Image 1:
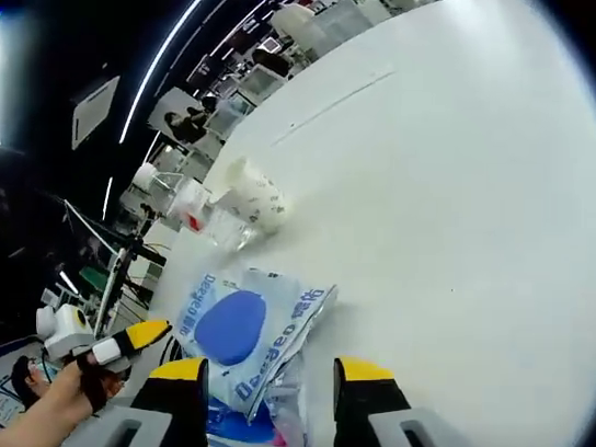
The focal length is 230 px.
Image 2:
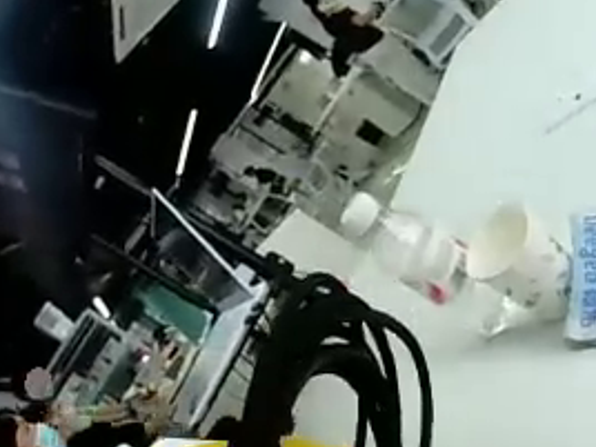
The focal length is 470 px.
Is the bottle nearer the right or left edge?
right
